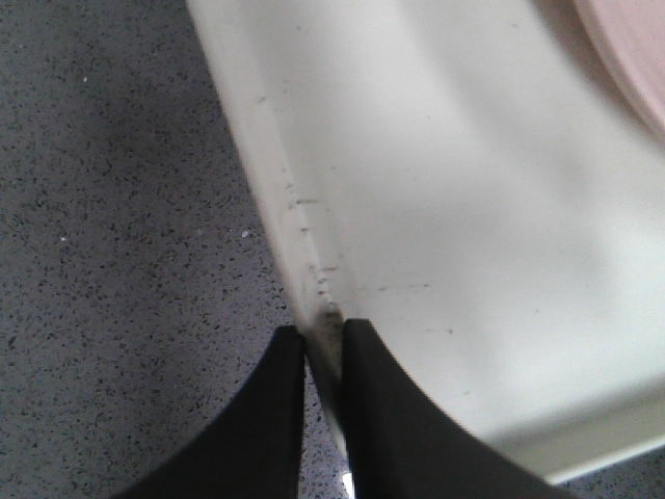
The range from the camera to the plate at (634, 52) is 11 centimetres.
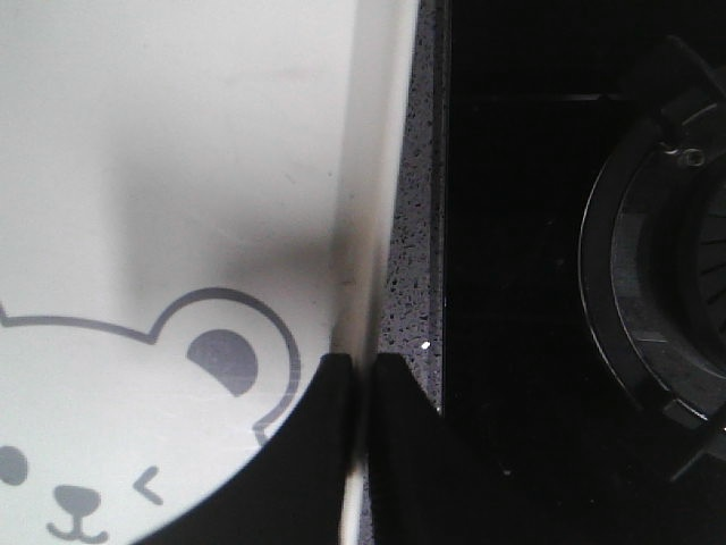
The range from the camera to the stove burner at (664, 295) is 23 centimetres.
